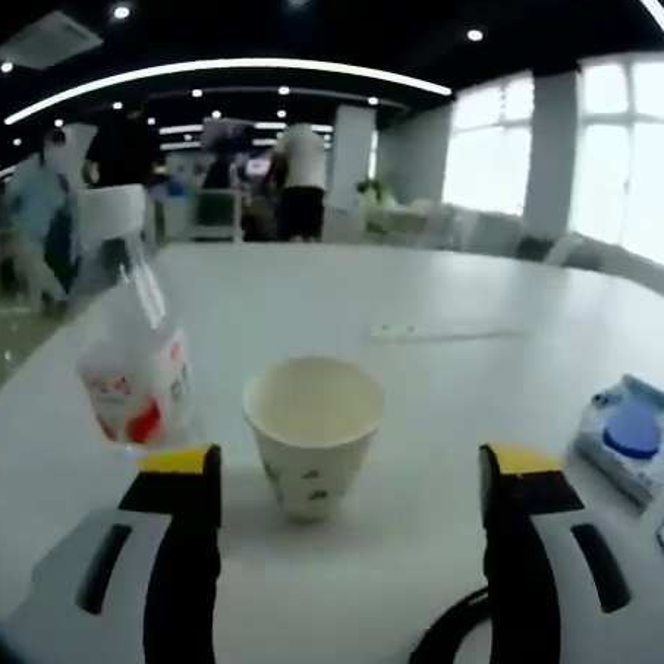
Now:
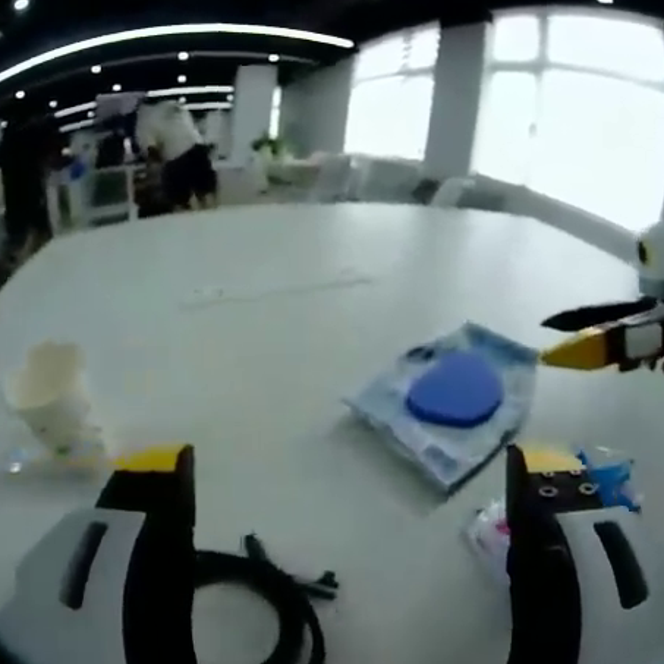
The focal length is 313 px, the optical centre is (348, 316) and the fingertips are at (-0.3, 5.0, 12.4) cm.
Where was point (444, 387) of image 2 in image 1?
[626, 427]
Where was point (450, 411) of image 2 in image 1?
[634, 445]
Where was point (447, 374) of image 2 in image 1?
[624, 417]
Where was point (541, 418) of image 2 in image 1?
out of view
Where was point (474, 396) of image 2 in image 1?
[645, 434]
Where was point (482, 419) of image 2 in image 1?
[654, 452]
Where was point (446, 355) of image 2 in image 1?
[617, 402]
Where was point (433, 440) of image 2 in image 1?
[635, 467]
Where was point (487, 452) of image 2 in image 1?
[663, 475]
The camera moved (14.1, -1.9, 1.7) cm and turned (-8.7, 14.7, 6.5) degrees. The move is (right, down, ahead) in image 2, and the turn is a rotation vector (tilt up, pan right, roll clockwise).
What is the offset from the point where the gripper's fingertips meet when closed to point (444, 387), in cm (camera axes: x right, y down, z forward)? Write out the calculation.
In image 1: (626, 427)
Lens distortion: too large to triangulate
Estimated depth ≈ 26.4 cm
Right of the camera ≈ 8.6 cm
Down from the camera ≈ 6.3 cm
Offset = (right, down, depth) - fingertips = (8.6, 6.3, 26.4) - (-0.3, 5.0, 12.4) = (8.9, 1.3, 14.0) cm
Between the fingers? no
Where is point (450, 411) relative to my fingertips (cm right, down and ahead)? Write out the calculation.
In image 1: (634, 445)
Lens distortion: too large to triangulate
Estimated depth ≈ 23.8 cm
Right of the camera ≈ 8.4 cm
Down from the camera ≈ 7.7 cm
Offset = (right, down, depth) - fingertips = (8.4, 7.7, 23.8) - (-0.3, 5.0, 12.4) = (8.7, 2.7, 11.4) cm
Between the fingers? no
